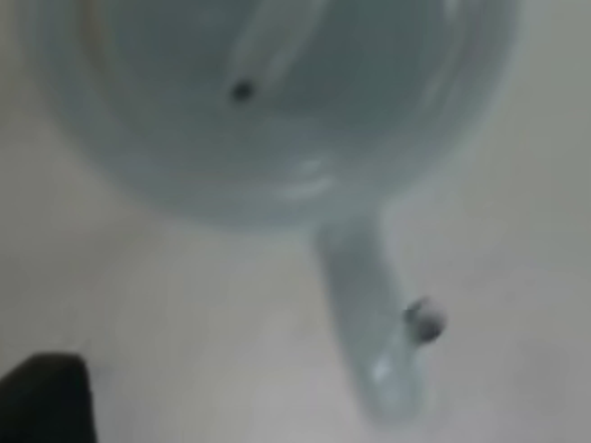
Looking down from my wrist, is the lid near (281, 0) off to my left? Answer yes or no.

yes

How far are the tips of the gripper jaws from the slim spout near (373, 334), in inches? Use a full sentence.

The distance separating the slim spout near (373, 334) from the fingertips is 1.3 in.

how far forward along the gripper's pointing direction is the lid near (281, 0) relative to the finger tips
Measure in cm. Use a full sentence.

In the pointing direction, the distance still to close between the jaws and the lid near (281, 0) is 2.3 cm.

